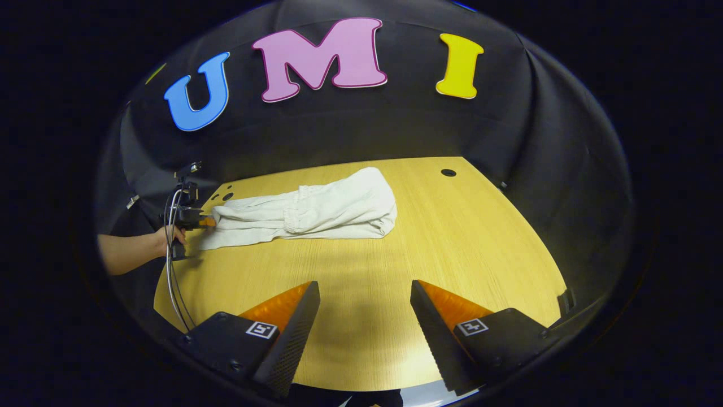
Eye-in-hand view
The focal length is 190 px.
[request] The point at (491,264) — depth? Measure in inches. Just the number.
[reply] 12.0
[request] The point at (448,152) — depth? Measure in inches. Just the number.
[reply] 26.3
[request] The point at (339,125) — depth? Measure in inches. Just the number.
[reply] 21.0
[request] The point at (374,335) — depth? Measure in inches. Just the number.
[reply] 9.2
[request] The point at (230,261) — depth? Measure in inches. Just the number.
[reply] 14.5
[request] The point at (508,247) — depth? Measure in inches. Just the number.
[reply] 12.9
[request] How far back from the lens is the point at (323,203)? Measure in inches. Just the number.
[reply] 18.7
[request] Quick check: how far is the point at (323,203) from the point at (448,152)? Measure in inches. Just the number.
[reply] 22.0
